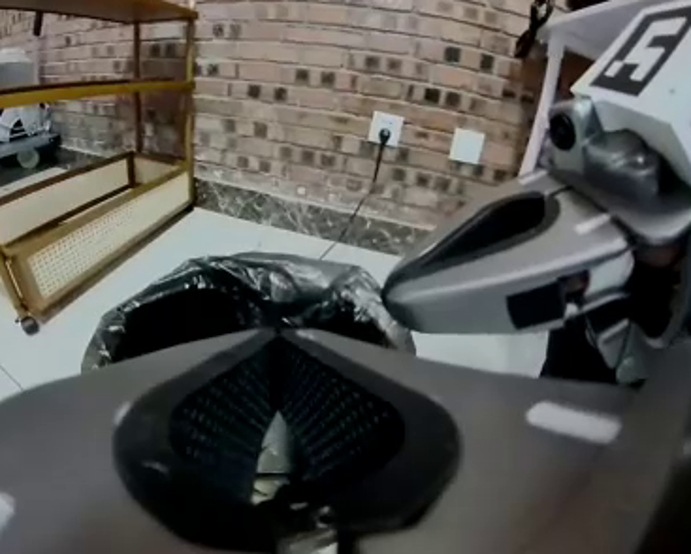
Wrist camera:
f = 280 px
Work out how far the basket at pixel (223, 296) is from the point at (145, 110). Around 94.9 centimetres, point to point.
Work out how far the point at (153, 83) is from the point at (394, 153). Around 70.0 centimetres, point to point.
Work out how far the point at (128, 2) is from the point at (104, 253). Around 61.6 centimetres, point to point.
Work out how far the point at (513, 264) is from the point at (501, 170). Around 86.1 centimetres, point to point.
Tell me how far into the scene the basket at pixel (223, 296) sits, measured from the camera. Roughly 28.1 centimetres from the viewpoint.
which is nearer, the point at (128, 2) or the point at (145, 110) The point at (128, 2).
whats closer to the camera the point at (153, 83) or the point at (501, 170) the point at (153, 83)
